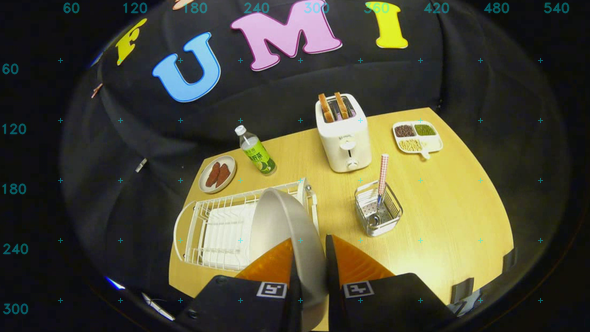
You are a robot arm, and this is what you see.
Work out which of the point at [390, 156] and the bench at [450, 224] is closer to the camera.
I'd say the bench at [450, 224].
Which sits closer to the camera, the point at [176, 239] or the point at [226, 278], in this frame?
The nearer one is the point at [226, 278].
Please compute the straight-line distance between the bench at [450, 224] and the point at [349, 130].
Straight line: 35.0 centimeters.
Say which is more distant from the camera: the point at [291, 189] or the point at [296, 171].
The point at [296, 171], I'd say.
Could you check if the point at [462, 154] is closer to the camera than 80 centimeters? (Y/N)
Y
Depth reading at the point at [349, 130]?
37.0 centimeters, roughly.
